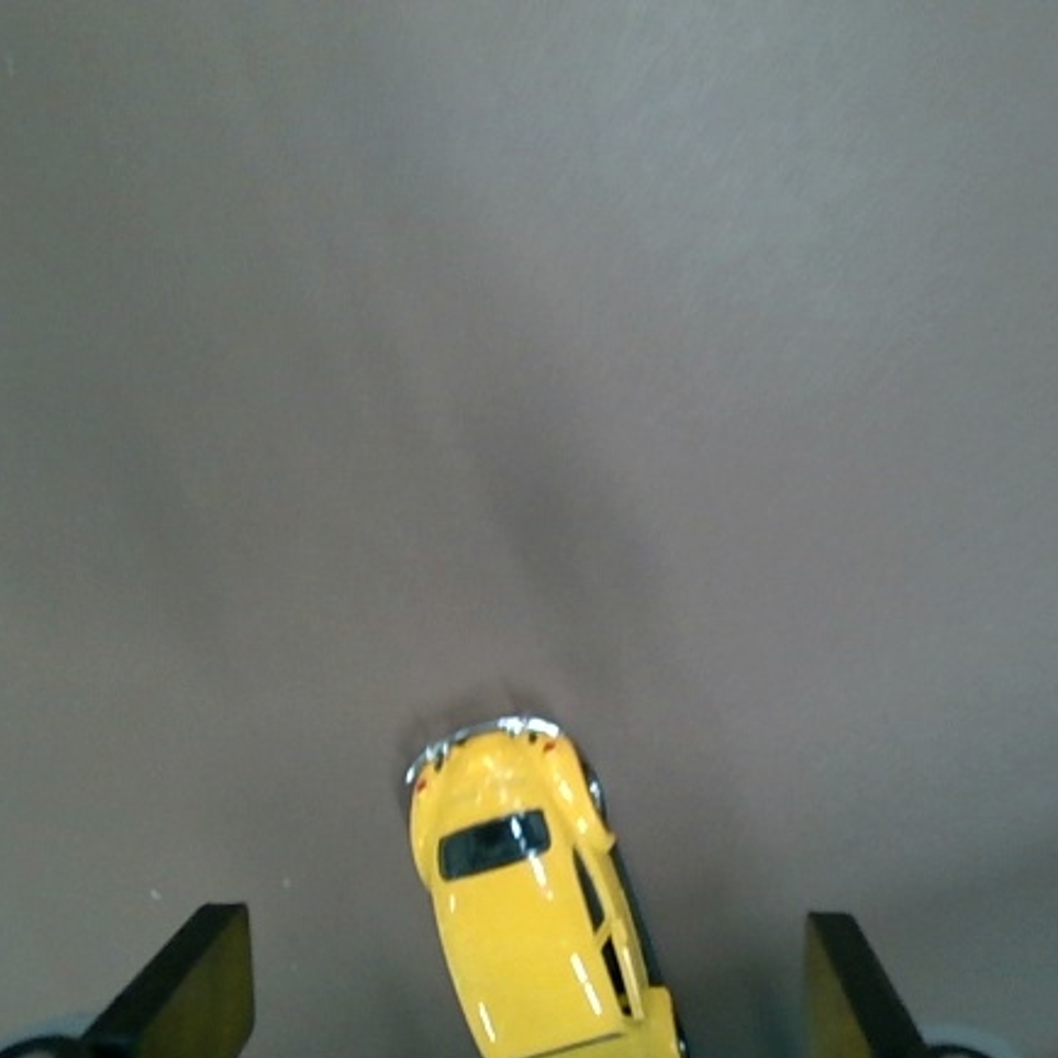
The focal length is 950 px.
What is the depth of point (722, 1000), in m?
0.241
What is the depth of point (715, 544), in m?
0.231
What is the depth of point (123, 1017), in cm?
11.6
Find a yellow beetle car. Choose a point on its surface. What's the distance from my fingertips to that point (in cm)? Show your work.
Where the fingertips would meet: pixel (536, 932), depth ≈ 16.4 cm
Yellow beetle car: pixel (569, 1005), depth ≈ 21.1 cm
Ahead = object depth − fingertip depth = 21.1 − 16.4 = 4.7 cm
Right of the fingertips ≈ 0.4 cm
Down from the fingertips ≈ 3.4 cm
Straight-line distance = √(ahead² + right² + down²) = √(4.7² + 0.4² + 3.4²) = 5.8 cm
